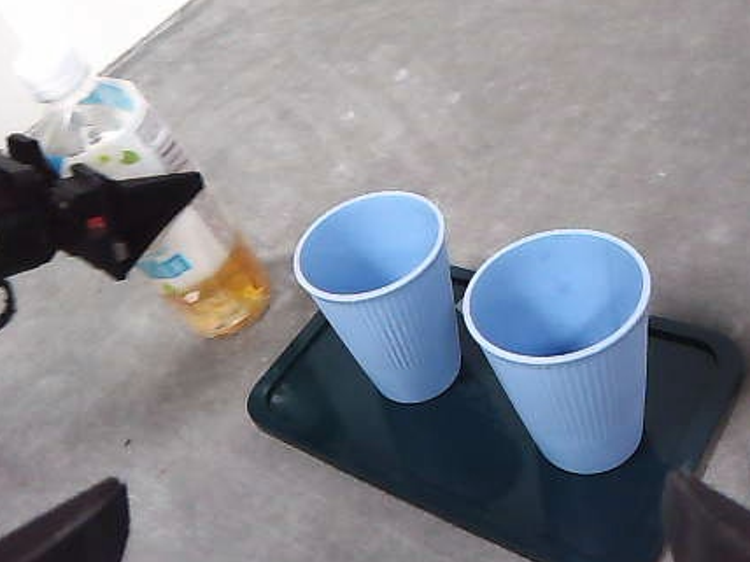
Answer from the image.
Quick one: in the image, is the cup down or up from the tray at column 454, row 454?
Up
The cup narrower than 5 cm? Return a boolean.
False
